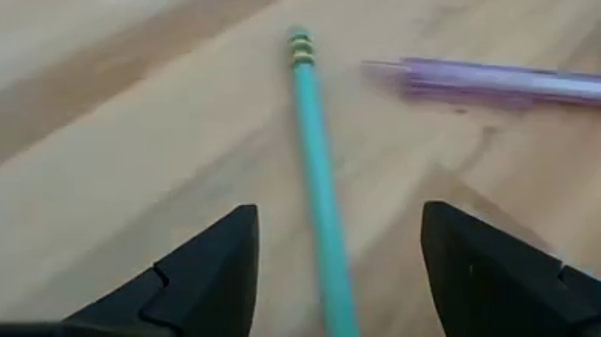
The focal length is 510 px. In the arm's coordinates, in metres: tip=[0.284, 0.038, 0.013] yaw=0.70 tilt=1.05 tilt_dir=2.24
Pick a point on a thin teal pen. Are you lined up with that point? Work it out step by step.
Thin teal pen: at (319, 205)
Going straight down, the gripper lands at: (333, 278)
Gap right in the image ≈ -0.003 m
Gap up in the image ≈ 0.021 m
Image right, in the arm's axes = (cos(yaw), sin(yaw)) = (cos(0.70), sin(0.70)) = (0.765, 0.644)
Image up, in the arm's axes = (-sin(yaw), cos(yaw)) = (-0.644, 0.765)
Move = gap right · image right + gap up · image up = -0.003 · (0.765, 0.644) + 0.021 · (-0.644, 0.765) = (-0.016, 0.014) m
New position = tip + move = (0.284, 0.038) + (-0.016, 0.014) = (0.268, 0.052) m
Distance to move = √((-0.016)² + 0.014²) = 0.021 m
Lined up (within 0.02 m)? 0.021 ≥ 0.02, so no
